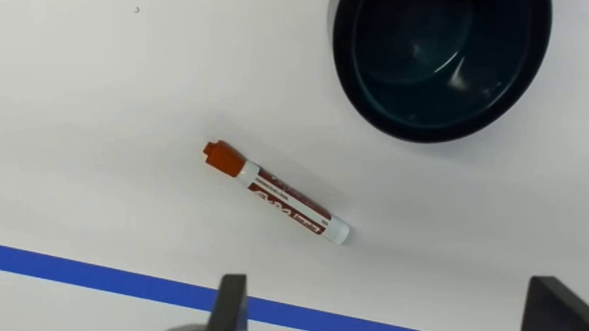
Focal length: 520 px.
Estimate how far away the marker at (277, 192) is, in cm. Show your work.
Actual size ≈ 12.1 cm
Edge pixels: (206, 145), (346, 238)
Apparent size = √((346 − 206)² + (238 − 145)²) = 168 px
Distance = focal length × actual size ÷ apparent size = 520 × 12.1 ÷ 168 = 37.5 cm
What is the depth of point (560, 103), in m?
0.347
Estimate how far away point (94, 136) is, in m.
0.355
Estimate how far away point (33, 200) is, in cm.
37.9
